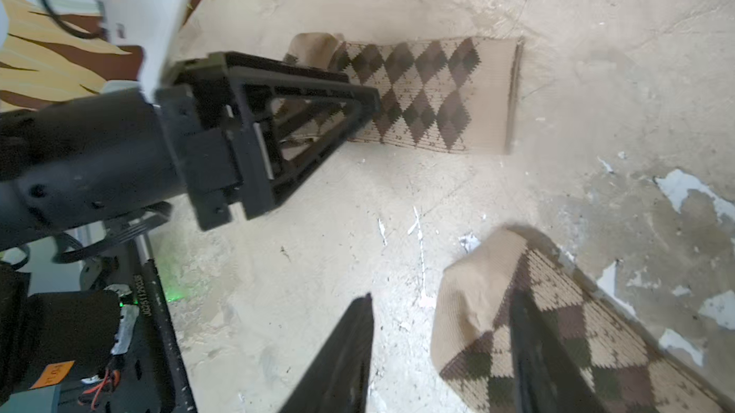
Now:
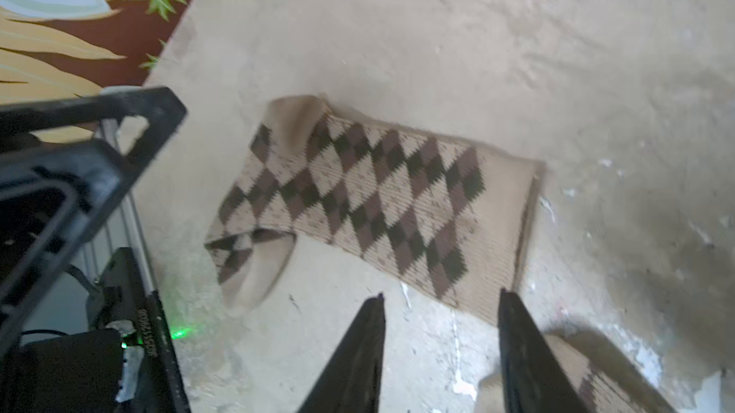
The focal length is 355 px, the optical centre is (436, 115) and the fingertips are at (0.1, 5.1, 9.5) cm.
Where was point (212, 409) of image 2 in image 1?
[204, 355]
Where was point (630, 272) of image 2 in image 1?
[555, 198]
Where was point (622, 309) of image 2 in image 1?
[549, 226]
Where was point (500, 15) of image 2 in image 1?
[467, 12]
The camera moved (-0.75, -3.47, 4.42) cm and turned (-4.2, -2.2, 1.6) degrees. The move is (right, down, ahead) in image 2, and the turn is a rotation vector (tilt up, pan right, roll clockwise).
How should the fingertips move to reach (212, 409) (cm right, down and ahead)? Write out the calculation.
Same point in image 1: (204, 355)
Lens distortion: small
Without the rotation = (204, 355) rotated by (4.2, 2.2, -1.6) degrees = (239, 320)
Parallax in y = 320 - 409 = -89 px
Pixels from centre = 320 - 115 = 205 px
Depth = (focal length * move down - pixels from centre * move ahead) / parallax = (355 * (-3.47) - 205 * 4.42) / (-89) = (-1231.85 - 906.1) / (-89) = -2137.95 / (-89) = 24.0 cm
Right of the camera: about -15.2 cm
Down from the camera: about 18.6 cm
From the fingertips = (right, down, depth) - fingertips = (-15.2, 18.6, 24.0) - (0.1, 5.1, 9.5) = (-15.3, 13.5, 14.5) cm
Is that point where the fingertips would close? no
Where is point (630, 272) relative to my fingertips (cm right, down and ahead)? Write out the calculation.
Same point in image 1: (555, 198)
Lens distortion: small
Without the rotation = (555, 198) rotated by (4.2, 2.2, -1.6) degrees = (570, 168)
Parallax in y = 168 - 272 = -104 px
Pixels from centre = 168 - 115 = 53 px
Depth = (focal length * move down - pixels from centre * move ahead) / parallax = (355 * (-3.47) - 53 * 4.42) / (-104) = (-1231.85 - 234.26) / (-104) = -1466.11 / (-104) = 14.1 cm
Right of the camera: about 7.8 cm
Down from the camera: about 5.8 cm
From the fingertips = (right, down, depth) - fingertips = (7.8, 5.8, 14.1) - (0.1, 5.1, 9.5) = (7.7, 0.7, 4.6) cm
Is that point where the fingertips would close? no
